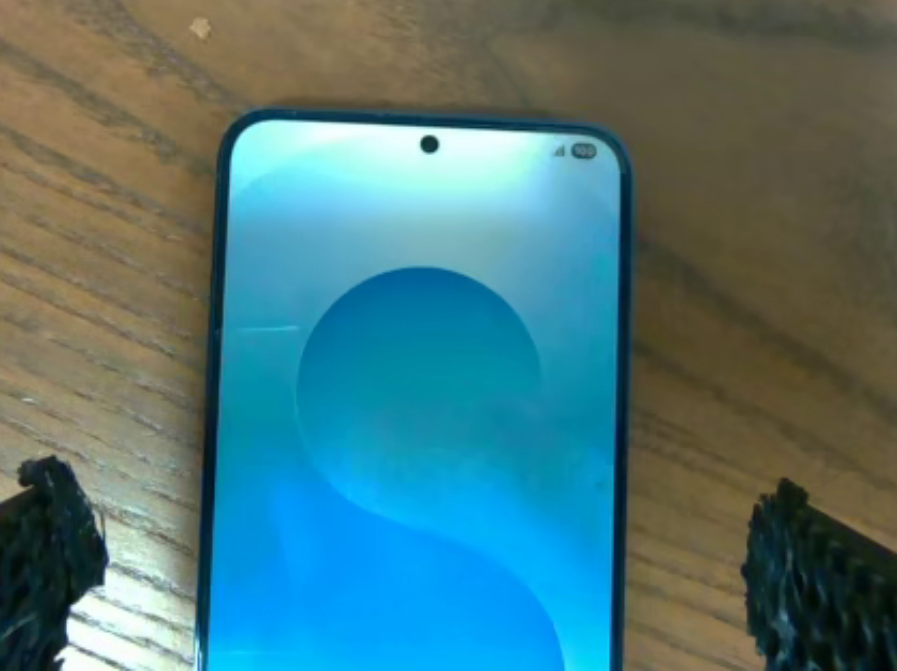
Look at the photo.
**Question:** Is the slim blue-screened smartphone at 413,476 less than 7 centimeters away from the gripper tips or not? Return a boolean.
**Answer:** True

